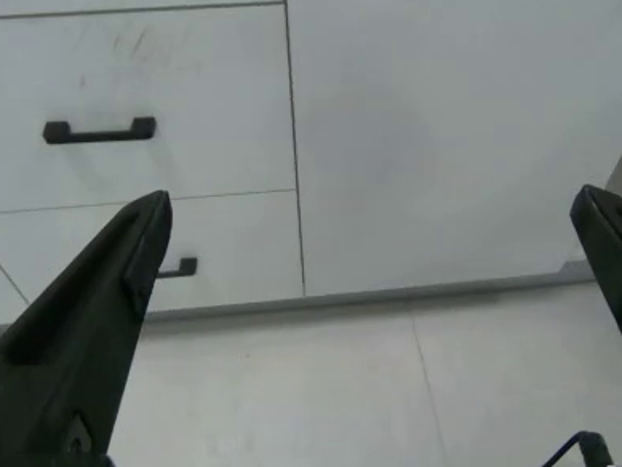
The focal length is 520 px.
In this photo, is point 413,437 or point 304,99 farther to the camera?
point 413,437

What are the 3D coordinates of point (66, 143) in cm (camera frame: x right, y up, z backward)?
(-23.2, 8.7, -50.6)

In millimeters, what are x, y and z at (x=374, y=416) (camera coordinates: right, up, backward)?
(91, -257, -724)

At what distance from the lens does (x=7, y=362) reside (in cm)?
8.1

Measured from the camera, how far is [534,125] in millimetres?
552

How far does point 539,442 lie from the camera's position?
27.19 inches

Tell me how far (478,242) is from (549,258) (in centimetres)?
12.6

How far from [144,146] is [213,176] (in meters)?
0.076

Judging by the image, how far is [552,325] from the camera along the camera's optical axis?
31.59 inches

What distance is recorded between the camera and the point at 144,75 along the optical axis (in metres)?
0.482

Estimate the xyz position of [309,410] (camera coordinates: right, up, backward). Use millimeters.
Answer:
(-1, -249, -733)

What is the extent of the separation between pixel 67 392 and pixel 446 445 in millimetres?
706

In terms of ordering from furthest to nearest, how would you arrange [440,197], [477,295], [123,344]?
[477,295] > [440,197] > [123,344]

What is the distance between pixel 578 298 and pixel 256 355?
53.1 centimetres

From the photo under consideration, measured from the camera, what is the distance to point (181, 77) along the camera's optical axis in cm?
48.5

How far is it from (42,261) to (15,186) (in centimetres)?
12.3

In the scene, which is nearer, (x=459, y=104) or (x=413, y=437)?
(x=459, y=104)

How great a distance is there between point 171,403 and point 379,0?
59.3cm

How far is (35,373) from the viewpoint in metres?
0.079

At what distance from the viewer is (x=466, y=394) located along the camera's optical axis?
2.426 ft

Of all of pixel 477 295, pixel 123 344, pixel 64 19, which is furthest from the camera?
pixel 477 295

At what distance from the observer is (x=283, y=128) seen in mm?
532

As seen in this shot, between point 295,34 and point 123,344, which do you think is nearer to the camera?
point 123,344
